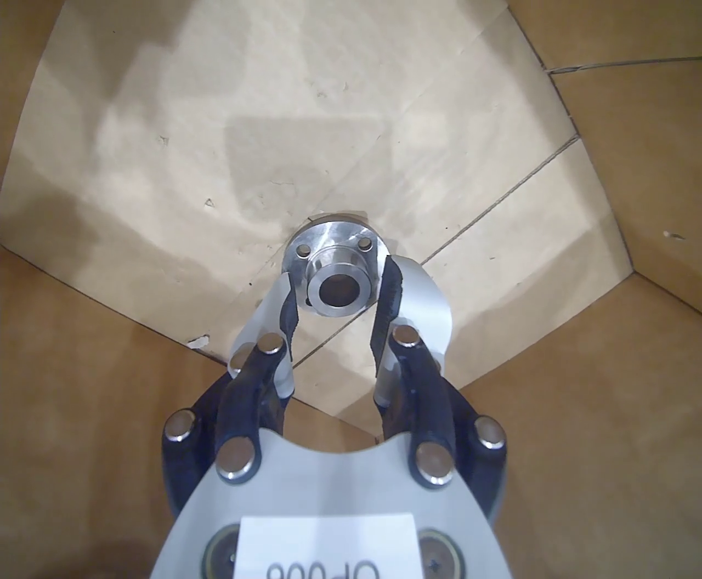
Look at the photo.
The camera is separated from pixel x=99, y=220 by 4 inches.
Measured point to point, pixel x=567, y=159 and pixel x=99, y=220 are 8 inches apart.
Between pixel x=278, y=412 and pixel x=622, y=344, the distance is 7 inches.
